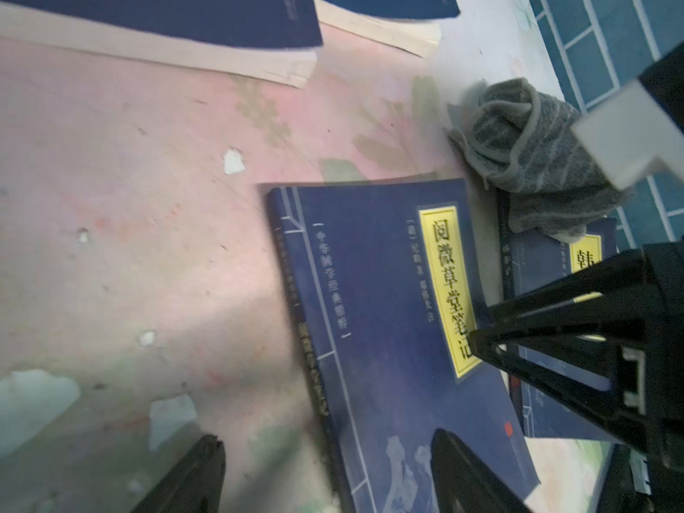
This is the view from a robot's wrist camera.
The grey cloth near 534,155 is on the left or the right of the end effector? Answer: right
In the approach direction, what's the distance between the fingertips and the grey cloth near 534,155? Answer: 15.5 cm
Do the fingers need to come up or go down in the wrist cam's view to aim at the grey cloth near 534,155? Answer: up
